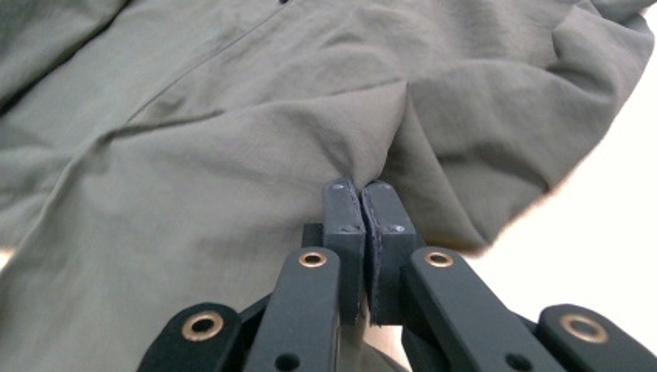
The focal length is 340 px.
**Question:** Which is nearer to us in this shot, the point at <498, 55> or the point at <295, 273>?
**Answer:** The point at <295, 273>.

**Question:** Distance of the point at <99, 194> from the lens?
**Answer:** 166 mm.

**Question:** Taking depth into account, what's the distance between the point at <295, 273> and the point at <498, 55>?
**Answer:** 165 mm.

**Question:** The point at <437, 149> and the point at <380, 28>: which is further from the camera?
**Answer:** The point at <380, 28>.

